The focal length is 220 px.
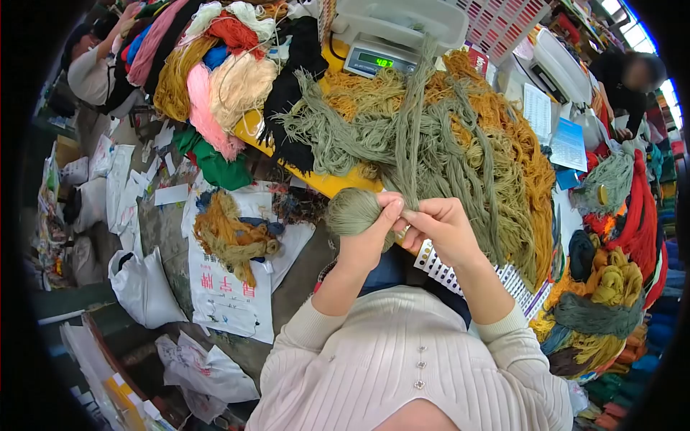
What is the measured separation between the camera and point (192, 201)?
39.68 inches

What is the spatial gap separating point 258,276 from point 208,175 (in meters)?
0.565

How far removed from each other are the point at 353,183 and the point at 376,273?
0.196 meters

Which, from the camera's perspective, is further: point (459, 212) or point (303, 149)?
point (303, 149)

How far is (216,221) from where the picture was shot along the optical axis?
3.019 feet

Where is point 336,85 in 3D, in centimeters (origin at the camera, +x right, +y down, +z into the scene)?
(-4.6, -27.1, 42.4)

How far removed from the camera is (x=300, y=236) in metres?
1.005

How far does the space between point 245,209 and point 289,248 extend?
295 millimetres

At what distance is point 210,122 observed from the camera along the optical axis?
393mm

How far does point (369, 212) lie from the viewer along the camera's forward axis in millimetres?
242

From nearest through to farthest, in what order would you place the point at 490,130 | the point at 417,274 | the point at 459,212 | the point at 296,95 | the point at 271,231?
the point at 459,212 → the point at 490,130 → the point at 296,95 → the point at 417,274 → the point at 271,231

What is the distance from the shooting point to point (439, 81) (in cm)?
39.1

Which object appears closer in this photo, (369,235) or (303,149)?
(369,235)

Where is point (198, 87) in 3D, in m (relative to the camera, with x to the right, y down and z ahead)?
(-0.335, -0.261, 0.321)

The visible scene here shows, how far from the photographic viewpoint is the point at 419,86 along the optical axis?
33.7cm

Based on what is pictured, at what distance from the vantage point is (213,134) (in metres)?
0.431

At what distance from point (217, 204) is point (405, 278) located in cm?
97.7

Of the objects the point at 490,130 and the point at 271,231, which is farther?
the point at 271,231

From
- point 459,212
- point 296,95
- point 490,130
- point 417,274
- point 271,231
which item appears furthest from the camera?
point 271,231

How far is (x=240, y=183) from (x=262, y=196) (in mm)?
307

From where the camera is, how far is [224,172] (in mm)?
634

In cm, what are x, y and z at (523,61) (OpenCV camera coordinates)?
(55.9, -50.4, 45.6)

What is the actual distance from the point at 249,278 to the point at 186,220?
522mm
